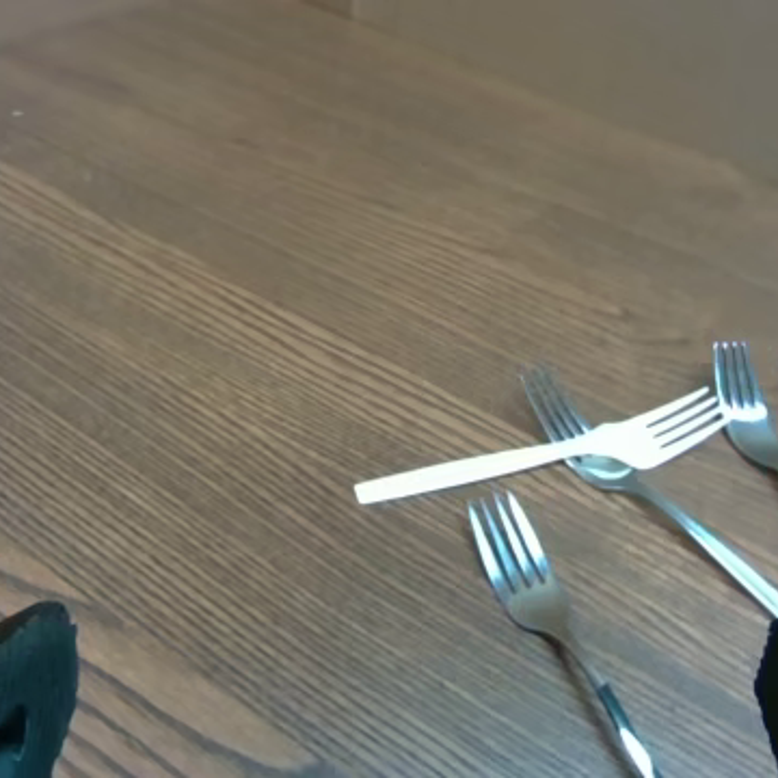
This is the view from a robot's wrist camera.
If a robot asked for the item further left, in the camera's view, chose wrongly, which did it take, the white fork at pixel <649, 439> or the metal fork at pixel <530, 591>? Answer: The white fork.
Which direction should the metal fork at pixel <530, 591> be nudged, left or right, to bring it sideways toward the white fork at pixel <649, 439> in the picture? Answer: Right.
